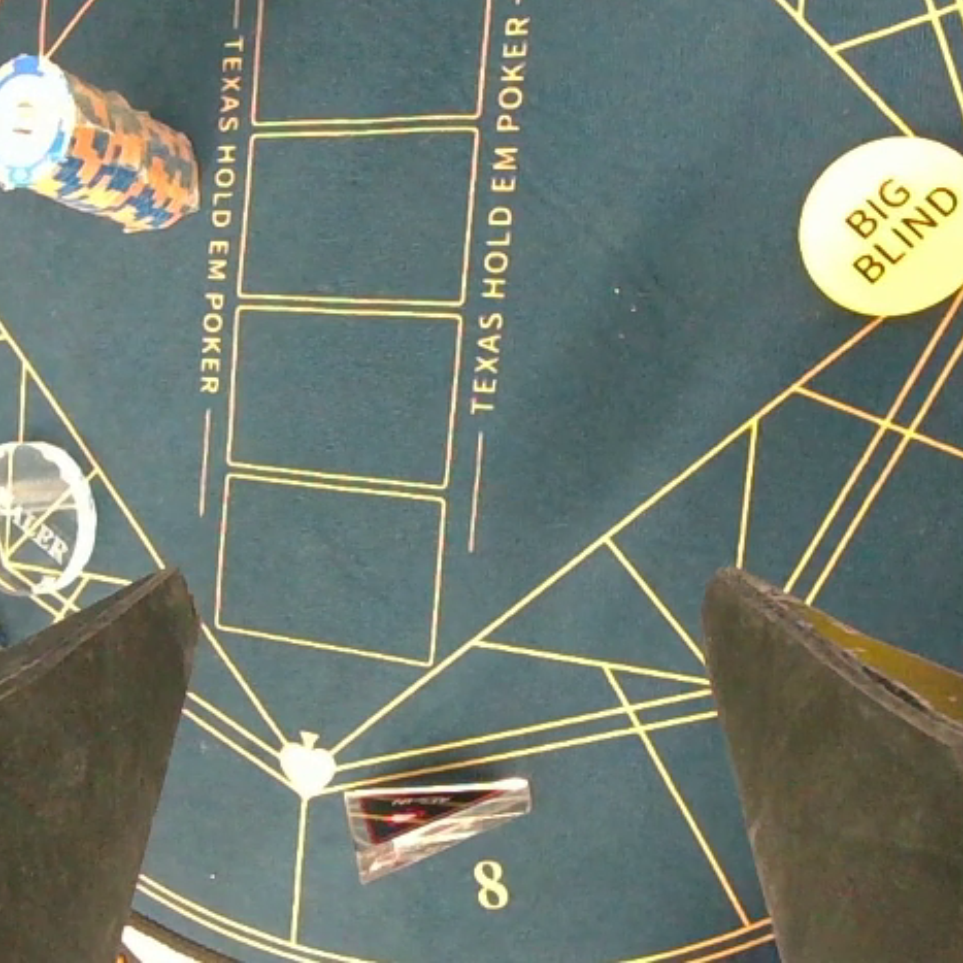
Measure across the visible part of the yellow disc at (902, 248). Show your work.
Actual size ≈ 5.1 cm
Edge pixels: (868, 143), (923, 309)
Apparent size = √((923 − 868)² + (309 − 143)²) = 175 px
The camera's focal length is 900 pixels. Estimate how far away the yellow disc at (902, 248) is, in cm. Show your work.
Distance = focal length × actual size / apparent size = 900 × 5.1 / 175 = 26.2 cm
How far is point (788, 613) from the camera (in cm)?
11.7
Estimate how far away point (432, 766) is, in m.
0.317
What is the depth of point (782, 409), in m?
0.272
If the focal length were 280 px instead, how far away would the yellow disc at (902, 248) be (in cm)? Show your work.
Distance = focal length × actual size / apparent size = 280 × 5.1 / 175 = 8.2 cm
